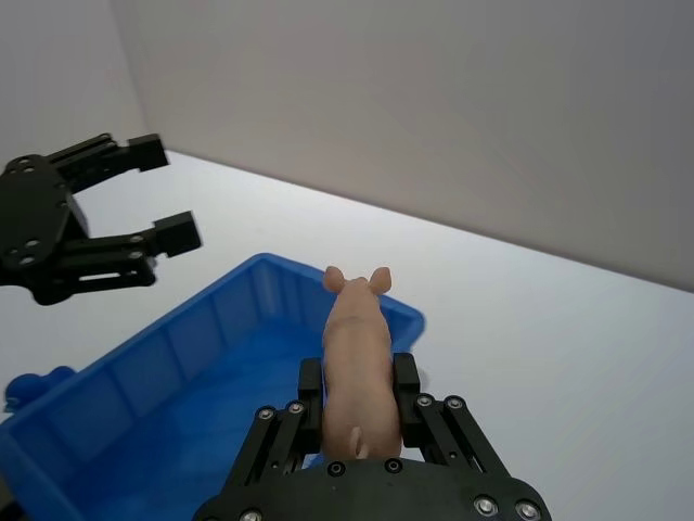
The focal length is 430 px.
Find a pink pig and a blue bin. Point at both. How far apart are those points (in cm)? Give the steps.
Pink pig: at (360, 418), depth ≈ 14.5 cm
Blue bin: at (133, 440), depth ≈ 32.3 cm
Offset across the image ≈ 18.6 cm
Depth offset = 32.3 − 14.5 = 17.8 cm
Straight-line distance = √(offset across the image² + depth offset²) = √(18.6² + 17.8²) = 25.7 cm
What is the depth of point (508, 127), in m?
0.48
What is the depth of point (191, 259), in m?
0.54
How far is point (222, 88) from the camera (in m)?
0.71
